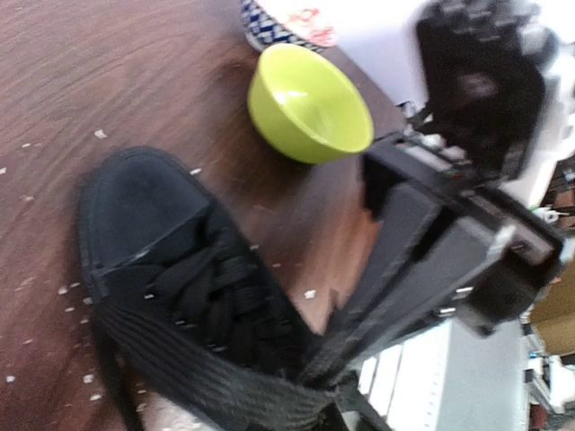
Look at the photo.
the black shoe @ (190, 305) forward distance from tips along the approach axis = 3.2 centimetres.
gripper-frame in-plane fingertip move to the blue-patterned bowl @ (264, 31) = 3.2 centimetres left, then 15.1 centimetres up.
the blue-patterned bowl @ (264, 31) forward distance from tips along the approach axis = 23.2 centimetres.
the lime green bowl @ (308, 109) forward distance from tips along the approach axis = 23.1 centimetres.
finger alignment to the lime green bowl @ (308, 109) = 0.9 centimetres right, then 7.3 centimetres up.
